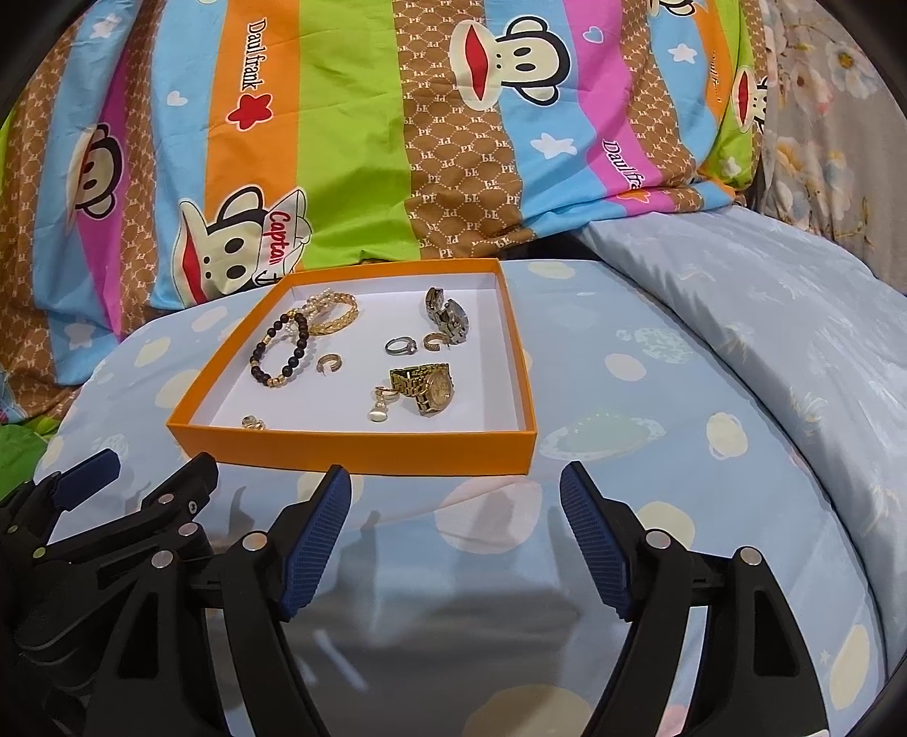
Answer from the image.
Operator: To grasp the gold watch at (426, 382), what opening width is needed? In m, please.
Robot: I'd say 0.033 m.
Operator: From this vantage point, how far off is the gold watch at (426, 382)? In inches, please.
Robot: Roughly 7.8 in.
